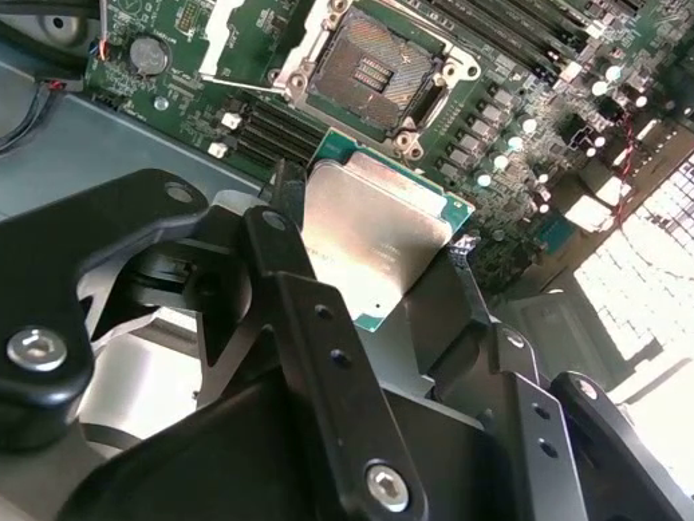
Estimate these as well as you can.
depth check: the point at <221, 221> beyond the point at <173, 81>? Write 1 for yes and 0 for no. 0
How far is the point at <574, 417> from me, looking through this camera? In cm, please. 11 centimetres.
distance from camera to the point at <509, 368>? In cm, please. 11 centimetres.
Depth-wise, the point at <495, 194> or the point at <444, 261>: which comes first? The point at <444, 261>.
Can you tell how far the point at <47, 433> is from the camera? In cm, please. 6 centimetres.
